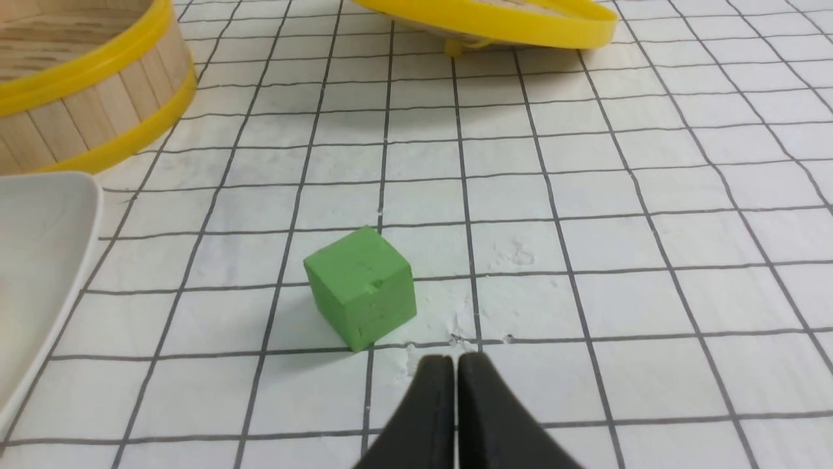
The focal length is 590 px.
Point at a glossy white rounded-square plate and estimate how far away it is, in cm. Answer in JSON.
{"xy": [50, 202], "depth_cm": 32.0}
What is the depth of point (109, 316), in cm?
28.3
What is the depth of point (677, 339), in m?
0.26
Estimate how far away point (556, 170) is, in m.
0.35
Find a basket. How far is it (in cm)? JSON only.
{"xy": [96, 66], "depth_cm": 33.9}
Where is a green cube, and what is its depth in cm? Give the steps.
Position in the image: (360, 277)
Opposite edges: (335, 242), (392, 330)
Span in pixels = √((392 − 335)² + (330 − 242)²) = 105 px
True span ≈ 4.7 cm
Depth = focal length × true span / span in pixels = 590 × 4.7 / 105 = 26.4 cm
